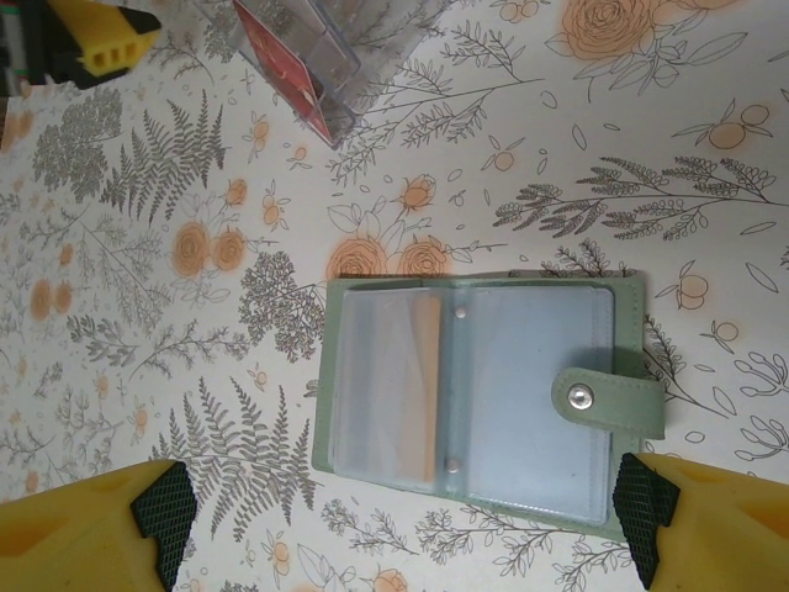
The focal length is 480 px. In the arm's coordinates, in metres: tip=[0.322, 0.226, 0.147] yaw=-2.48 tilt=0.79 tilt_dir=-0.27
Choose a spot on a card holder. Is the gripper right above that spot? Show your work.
Card holder: at (518, 407)
Going straight down, the gripper lands at: (555, 424)
Gap right in the image ~ -0.014 m
Gap up in the image ~ 0.006 m
Image right, in the arm's axes = (cos(yaw), sin(yaw)) = (cos(-2.48), sin(-2.48)) = (-0.789, -0.614)
Image up, in the arm's axes = (-sin(yaw), cos(yaw)) = (0.614, -0.789)
Move = gap right * image right + gap up * image up = -0.014 * (-0.789, -0.614) + 0.006 * (0.614, -0.789) = (0.015, 0.004) m
Target = tip + move = (0.322, 0.226) + (0.015, 0.004) = (0.337, 0.230) m
Distance to move = sqrt(0.015**2 + 0.004**2) = 0.016 m
Lined up (within 0.02 m)? 0.016 < 0.02, so yes
